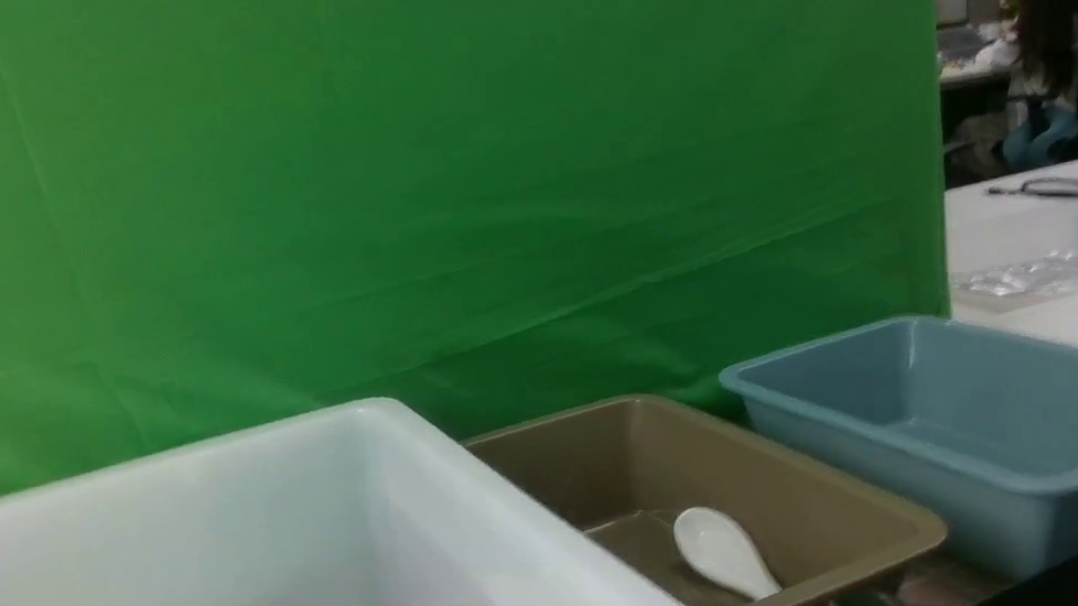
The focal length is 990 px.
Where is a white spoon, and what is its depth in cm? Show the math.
Location: (720, 552)
Opposite edges: (706, 576), (746, 536)
Size in pixels = √((746 - 706)² + (576 - 536)²) = 57 px
Actual size ≈ 3.8 cm
Distance = focal length × actual size / size in pixels = 990 × 3.8 / 57 = 66.0 cm
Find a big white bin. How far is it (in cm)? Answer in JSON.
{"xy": [323, 513], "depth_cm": 63.1}
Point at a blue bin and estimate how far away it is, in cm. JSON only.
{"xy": [1043, 439], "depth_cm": 78.0}
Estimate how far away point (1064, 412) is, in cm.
76.3
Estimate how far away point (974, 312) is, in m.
1.18
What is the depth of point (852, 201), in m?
0.81
